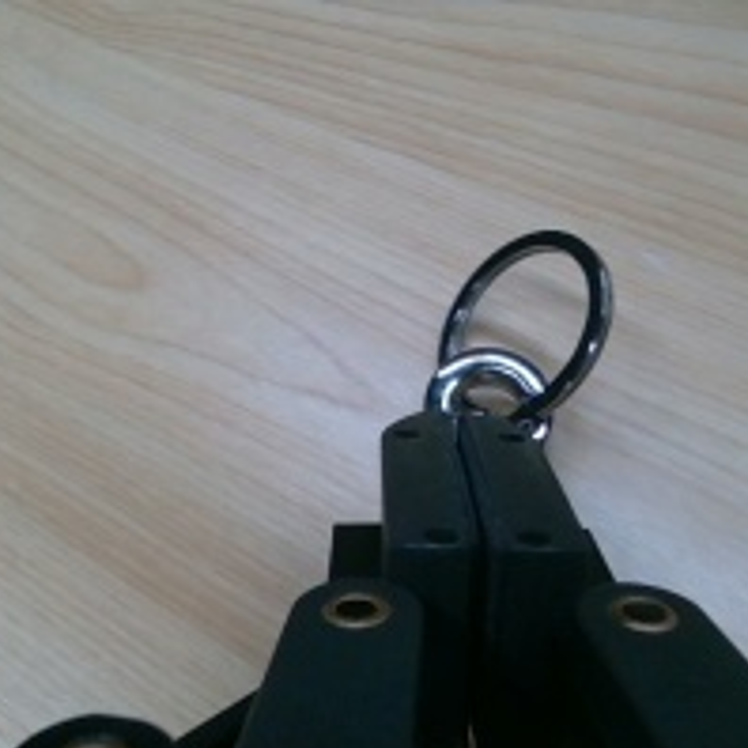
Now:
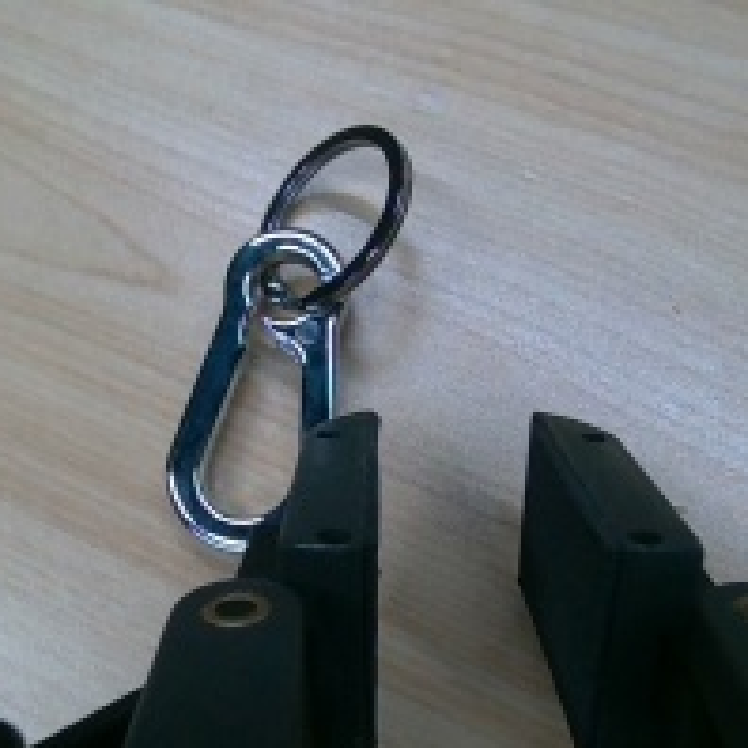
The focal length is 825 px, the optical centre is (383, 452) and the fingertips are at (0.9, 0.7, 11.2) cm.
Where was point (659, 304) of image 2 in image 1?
out of view
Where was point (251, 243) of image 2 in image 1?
[452, 365]
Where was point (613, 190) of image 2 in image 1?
out of view
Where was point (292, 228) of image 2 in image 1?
[497, 352]
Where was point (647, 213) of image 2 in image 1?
out of view
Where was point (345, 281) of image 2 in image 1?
[549, 399]
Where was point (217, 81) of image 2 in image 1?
[435, 221]
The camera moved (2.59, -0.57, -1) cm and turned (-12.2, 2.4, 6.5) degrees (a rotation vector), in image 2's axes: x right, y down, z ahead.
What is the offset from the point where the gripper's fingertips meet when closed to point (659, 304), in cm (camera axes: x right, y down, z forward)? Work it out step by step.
Same point in image 1: out of view, so can't triangulate
Estimated depth ≈ 12.5 cm
Right of the camera = (x − centre x) × depth / focal length = (659 − 383) × 12.5 / 825 = 4.2 cm
Down from the camera = (y − centre y) × depth / focal length = (304 − 452) × 12.5 / 825 = -2.2 cm
From the fingertips = (right, down, depth) − fingertips = (4.2, -2.2, 12.5) − (0.9, 0.7, 11.2) = (3.3, -2.9, 1.3) cm
If I closed now, would that point be between the fingertips? no
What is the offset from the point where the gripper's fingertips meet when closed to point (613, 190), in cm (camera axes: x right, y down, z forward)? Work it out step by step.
Same point in image 1: out of view, so can't triangulate
Estimated depth ≈ 13.1 cm
Right of the camera = (x − centre x) × depth / focal length = (613 − 383) × 13.1 / 825 = 3.7 cm
Down from the camera = (y − centre y) × depth / focal length = (190 − 452) × 13.1 / 825 = -4.2 cm
From the fingertips = (right, down, depth) − fingertips = (3.7, -4.2, 13.1) − (0.9, 0.7, 11.2) = (2.8, -4.9, 1.9) cm
If I closed now, would that point be between the fingertips? no
